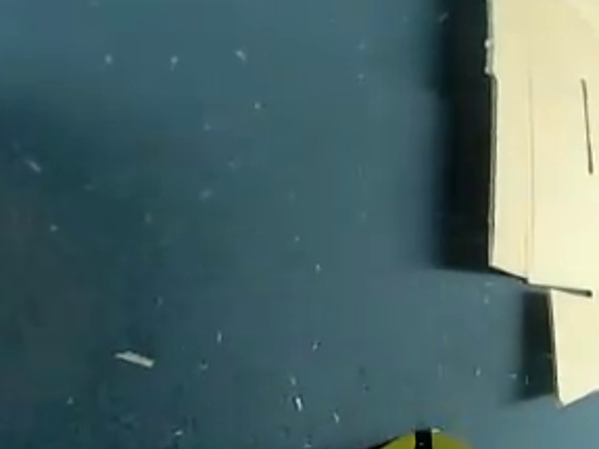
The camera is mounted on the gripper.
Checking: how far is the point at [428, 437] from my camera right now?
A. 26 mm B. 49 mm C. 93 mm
C
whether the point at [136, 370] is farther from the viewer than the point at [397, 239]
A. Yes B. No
B
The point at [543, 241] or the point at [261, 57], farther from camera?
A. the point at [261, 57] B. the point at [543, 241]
B
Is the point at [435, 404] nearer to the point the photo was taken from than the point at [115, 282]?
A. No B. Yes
A
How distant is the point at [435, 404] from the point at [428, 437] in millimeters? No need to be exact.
9 mm
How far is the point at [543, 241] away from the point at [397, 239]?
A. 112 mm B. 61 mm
B
